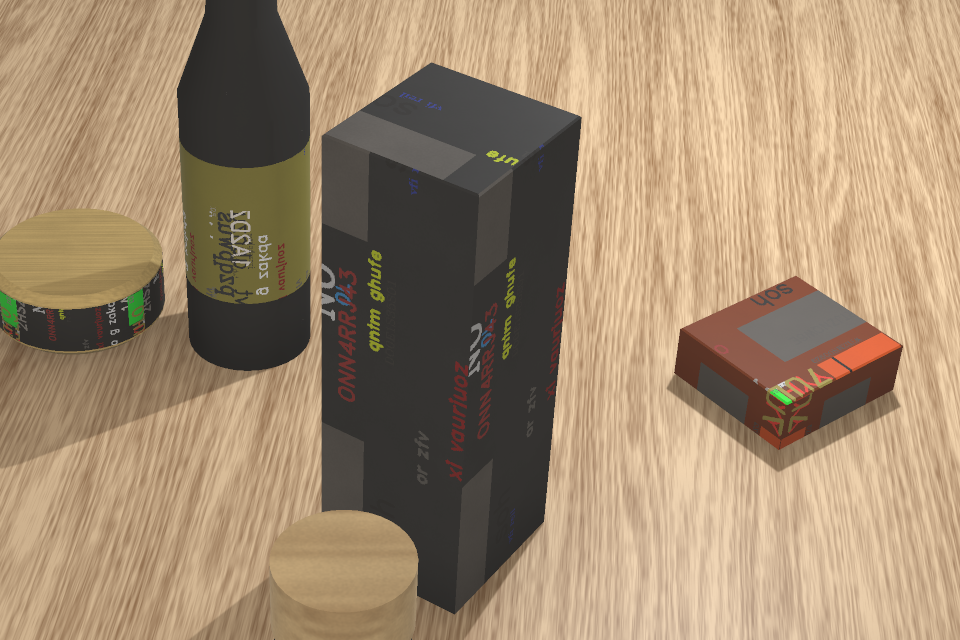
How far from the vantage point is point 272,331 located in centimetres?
91.1

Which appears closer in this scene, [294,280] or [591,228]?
[294,280]

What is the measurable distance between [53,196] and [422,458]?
371mm

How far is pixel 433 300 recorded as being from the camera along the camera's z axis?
710 mm

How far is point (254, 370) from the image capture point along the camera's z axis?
3.022 feet

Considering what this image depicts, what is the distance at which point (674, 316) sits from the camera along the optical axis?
38.39 inches

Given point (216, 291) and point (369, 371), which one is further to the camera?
point (216, 291)

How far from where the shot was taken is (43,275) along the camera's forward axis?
0.916 meters

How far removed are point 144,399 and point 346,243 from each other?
21.9 cm

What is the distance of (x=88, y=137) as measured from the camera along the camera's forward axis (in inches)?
42.88

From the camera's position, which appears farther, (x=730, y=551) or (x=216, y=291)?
(x=216, y=291)

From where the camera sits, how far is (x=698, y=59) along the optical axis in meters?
1.203

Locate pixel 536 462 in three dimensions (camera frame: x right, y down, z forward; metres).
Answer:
(0.024, 0.061, 0.809)

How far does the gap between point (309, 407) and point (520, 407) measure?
0.161 meters

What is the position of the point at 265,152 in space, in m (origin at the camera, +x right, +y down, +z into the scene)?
(-0.096, -0.075, 0.851)

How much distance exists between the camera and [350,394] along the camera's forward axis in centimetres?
76.2

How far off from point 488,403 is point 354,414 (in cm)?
5.9

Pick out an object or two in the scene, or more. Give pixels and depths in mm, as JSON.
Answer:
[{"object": "box", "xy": [445, 317], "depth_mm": 710}]
